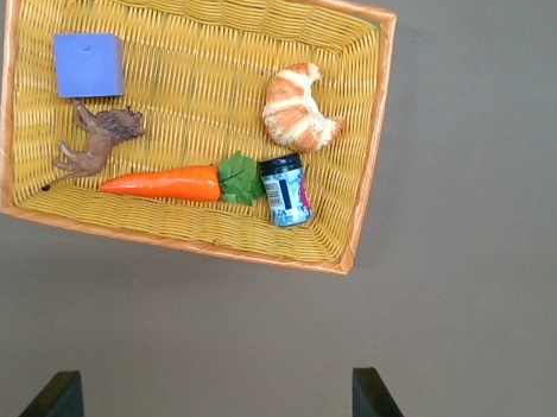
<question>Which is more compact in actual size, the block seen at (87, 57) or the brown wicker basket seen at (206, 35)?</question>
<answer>The block.</answer>
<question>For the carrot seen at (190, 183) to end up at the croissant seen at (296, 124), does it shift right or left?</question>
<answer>Right.</answer>
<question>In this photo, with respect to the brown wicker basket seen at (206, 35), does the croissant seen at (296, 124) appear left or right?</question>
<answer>Right.</answer>
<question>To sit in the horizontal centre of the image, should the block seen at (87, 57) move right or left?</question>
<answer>Right.</answer>
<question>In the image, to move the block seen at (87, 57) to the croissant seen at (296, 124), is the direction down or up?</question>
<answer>Down.</answer>
